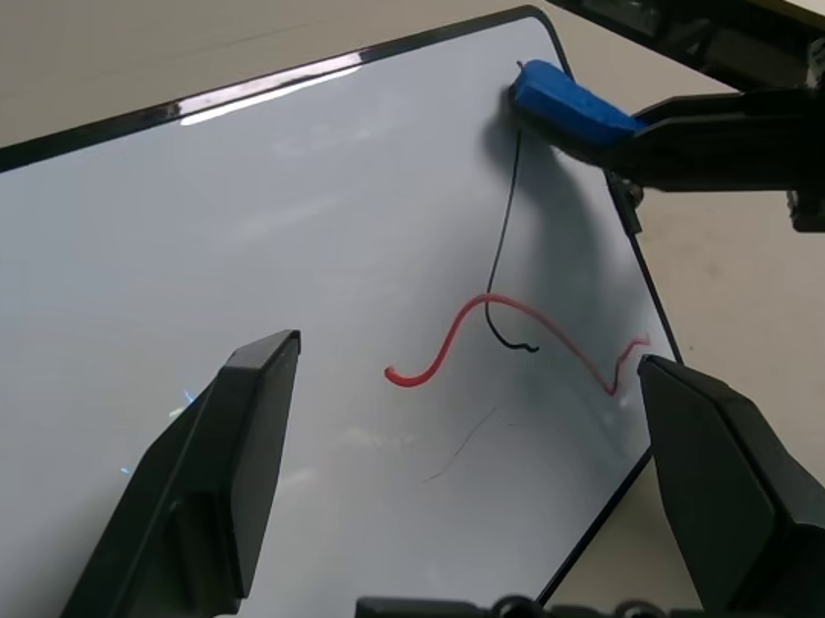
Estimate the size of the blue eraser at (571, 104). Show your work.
True size ≈ 4.8 cm
Edge pixels: (518, 77), (629, 135)
Apparent size = √((629 - 518)² + (135 - 77)²) = 125 px
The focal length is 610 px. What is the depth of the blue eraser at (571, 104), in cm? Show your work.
Distance = focal length × true size / apparent size = 610 × 4.8 / 125 = 23.4 cm
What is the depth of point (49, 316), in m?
0.13
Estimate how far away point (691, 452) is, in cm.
10.3
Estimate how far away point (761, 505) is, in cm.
8.2
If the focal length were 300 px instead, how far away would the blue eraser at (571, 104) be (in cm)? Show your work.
Distance = focal length × true size / apparent size = 300 × 4.8 / 125 = 11.5 cm
